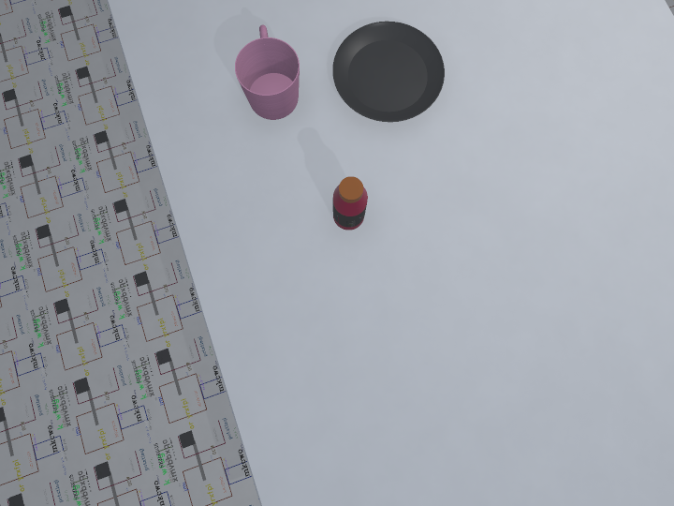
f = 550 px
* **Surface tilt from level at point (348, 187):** 0°
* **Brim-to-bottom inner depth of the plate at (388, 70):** 13 millimeters
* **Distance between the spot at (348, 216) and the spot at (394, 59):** 282 millimeters
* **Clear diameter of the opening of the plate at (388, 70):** 163 millimeters
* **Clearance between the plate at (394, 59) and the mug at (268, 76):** 53 millimeters
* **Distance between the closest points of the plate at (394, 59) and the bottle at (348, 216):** 120 millimeters
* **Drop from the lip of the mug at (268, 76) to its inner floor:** 76 millimeters
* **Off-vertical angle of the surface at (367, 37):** 62°
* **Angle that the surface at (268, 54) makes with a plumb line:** 5°
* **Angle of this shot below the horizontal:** 77°
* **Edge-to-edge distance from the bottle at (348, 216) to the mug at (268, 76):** 149 millimeters
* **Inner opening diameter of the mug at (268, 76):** 84 millimeters
